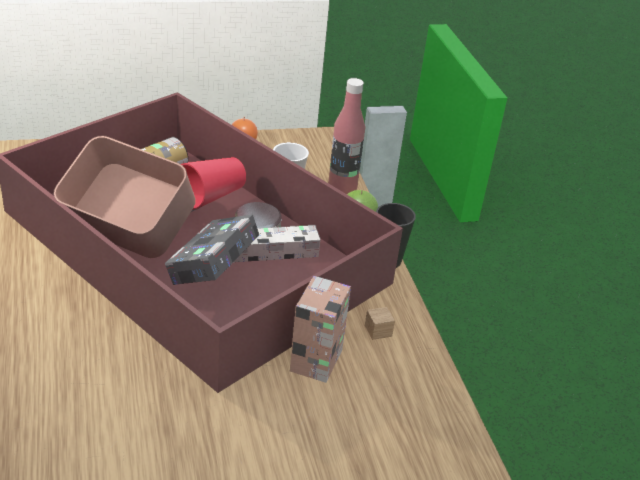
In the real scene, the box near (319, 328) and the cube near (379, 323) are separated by 0.5 feet, point to point.
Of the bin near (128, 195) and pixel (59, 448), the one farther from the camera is the bin near (128, 195).
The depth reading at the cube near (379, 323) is 4.7 feet.
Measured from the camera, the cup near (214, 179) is 5.2 feet away.
